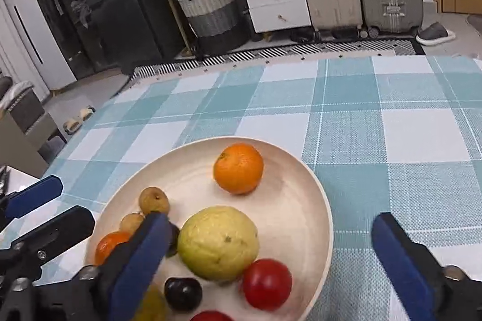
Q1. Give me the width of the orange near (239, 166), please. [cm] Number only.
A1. 3.6

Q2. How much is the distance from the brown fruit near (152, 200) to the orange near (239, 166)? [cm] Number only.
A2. 8.1

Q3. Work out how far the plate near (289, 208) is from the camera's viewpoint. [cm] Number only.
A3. 19.7

